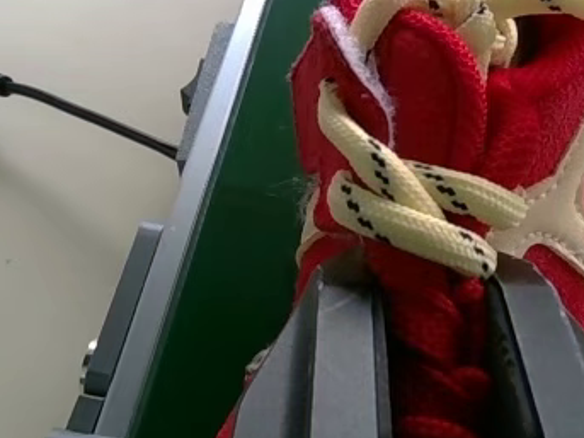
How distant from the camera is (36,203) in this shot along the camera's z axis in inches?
8.95

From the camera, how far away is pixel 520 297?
7.4 cm

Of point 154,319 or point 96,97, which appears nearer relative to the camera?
point 154,319

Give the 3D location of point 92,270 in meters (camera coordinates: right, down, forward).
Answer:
(-0.061, 0.016, 0.215)

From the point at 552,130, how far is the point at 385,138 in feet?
0.078

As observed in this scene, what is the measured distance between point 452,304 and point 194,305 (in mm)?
82

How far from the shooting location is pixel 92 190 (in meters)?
0.231

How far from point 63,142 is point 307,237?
0.162 meters

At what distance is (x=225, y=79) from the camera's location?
0.598ft

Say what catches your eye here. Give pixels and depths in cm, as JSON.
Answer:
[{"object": "small red soft shoe", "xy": [472, 147], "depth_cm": 8.1}]

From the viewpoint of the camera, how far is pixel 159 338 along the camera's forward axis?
0.474ft

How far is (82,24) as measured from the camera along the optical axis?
0.904 feet

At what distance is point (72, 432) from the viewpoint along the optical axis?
0.136 meters

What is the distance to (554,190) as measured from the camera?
0.300 feet

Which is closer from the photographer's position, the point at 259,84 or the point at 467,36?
the point at 467,36

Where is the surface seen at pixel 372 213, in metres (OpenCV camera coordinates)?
(0.009, -0.001, 0.078)

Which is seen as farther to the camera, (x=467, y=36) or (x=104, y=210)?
(x=104, y=210)
